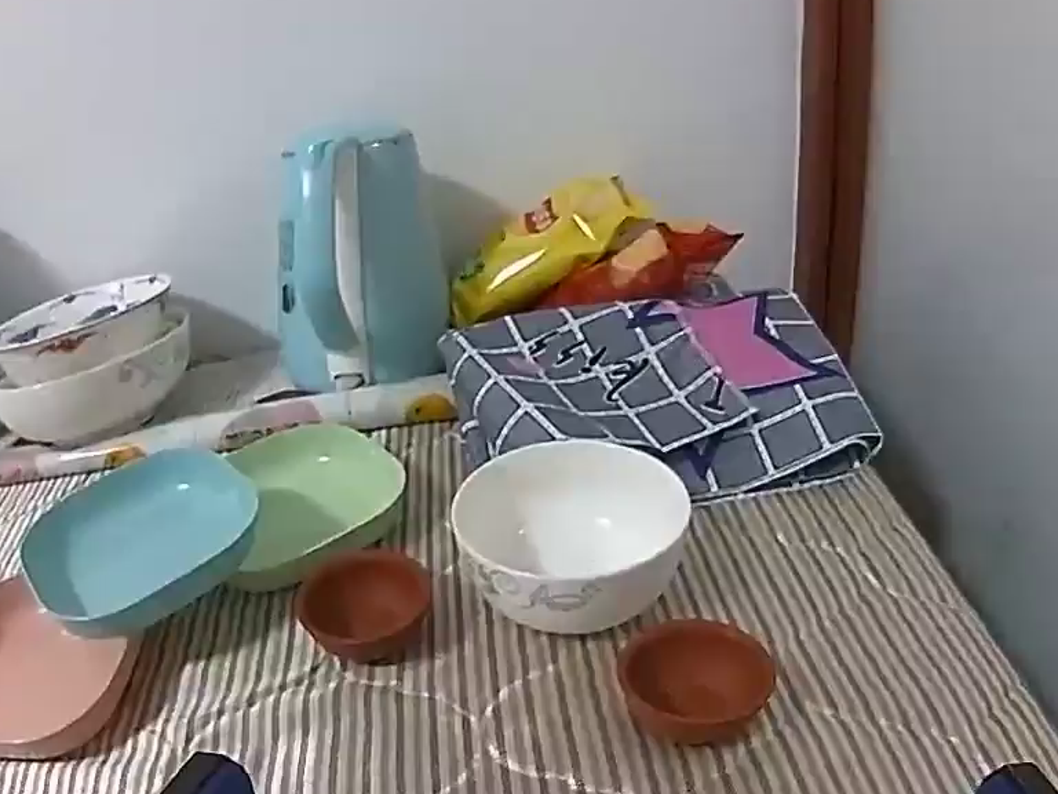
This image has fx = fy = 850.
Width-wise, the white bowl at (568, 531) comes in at 11.6 cm.
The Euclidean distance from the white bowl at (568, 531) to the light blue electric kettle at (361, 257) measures 27.8 cm.
